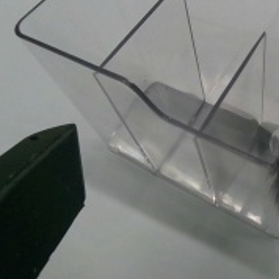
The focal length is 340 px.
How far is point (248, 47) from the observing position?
15.7cm

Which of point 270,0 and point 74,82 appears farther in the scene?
point 74,82

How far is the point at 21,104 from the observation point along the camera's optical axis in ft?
0.890

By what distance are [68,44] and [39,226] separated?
0.351 ft

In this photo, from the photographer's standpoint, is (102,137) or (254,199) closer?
(254,199)

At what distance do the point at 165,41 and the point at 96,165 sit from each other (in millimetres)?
98

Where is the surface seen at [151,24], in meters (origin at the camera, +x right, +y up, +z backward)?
(0.005, 0.049, -0.143)

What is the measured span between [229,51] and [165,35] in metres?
0.035

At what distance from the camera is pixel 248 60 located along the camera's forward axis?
13.8cm

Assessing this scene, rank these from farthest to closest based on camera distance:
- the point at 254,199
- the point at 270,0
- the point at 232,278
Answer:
the point at 232,278
the point at 254,199
the point at 270,0

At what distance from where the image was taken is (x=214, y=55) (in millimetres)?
179

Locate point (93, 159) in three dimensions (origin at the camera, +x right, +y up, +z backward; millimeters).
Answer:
(-28, -12, -230)

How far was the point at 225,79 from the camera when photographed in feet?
0.639

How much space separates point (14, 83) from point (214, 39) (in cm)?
17.4

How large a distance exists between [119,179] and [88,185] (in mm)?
19

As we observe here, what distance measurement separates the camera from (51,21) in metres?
0.156

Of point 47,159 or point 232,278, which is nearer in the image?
point 47,159

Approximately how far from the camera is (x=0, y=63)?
29.9cm

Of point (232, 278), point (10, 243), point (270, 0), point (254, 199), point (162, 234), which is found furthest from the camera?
point (162, 234)

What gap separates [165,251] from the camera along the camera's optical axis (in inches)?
7.41

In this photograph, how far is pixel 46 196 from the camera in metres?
0.082

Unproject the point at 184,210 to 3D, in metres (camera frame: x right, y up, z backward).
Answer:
(0.026, -0.041, -0.196)

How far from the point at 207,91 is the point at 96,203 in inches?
3.78
